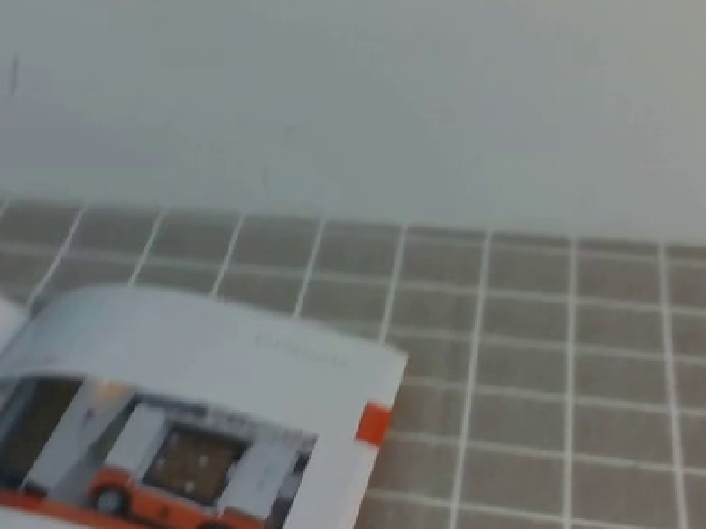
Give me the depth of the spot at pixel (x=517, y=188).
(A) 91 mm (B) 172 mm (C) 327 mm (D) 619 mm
(D) 619 mm
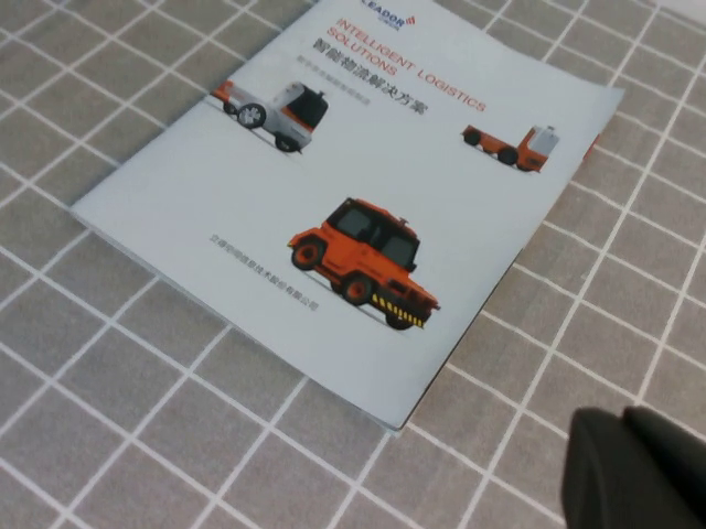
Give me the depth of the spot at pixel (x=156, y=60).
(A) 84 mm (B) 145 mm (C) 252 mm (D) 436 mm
(D) 436 mm
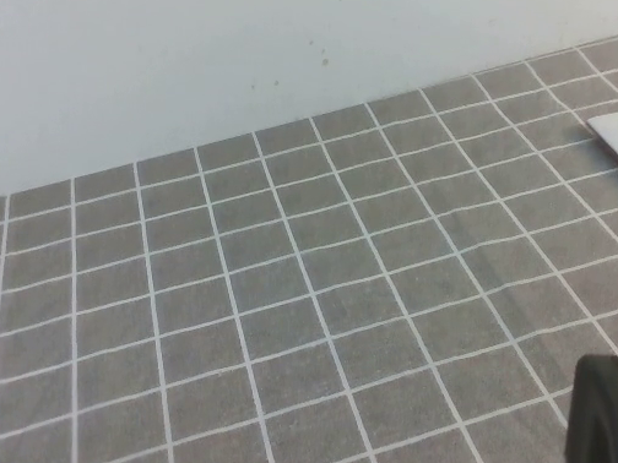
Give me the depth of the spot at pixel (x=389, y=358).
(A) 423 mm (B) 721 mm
(A) 423 mm
